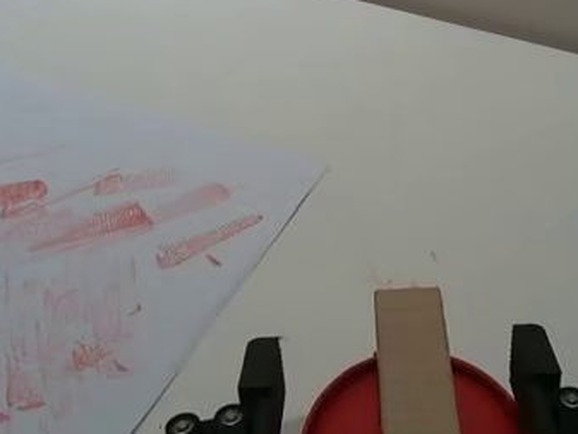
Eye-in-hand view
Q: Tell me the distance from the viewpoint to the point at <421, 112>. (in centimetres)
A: ~30.0 cm
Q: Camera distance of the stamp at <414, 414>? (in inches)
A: ~5.7 in
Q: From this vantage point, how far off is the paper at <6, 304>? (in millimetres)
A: ~242 mm
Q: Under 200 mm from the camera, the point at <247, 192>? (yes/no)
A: no
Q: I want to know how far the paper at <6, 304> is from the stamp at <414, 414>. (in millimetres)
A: ~156 mm
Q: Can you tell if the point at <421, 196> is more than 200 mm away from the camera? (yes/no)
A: yes
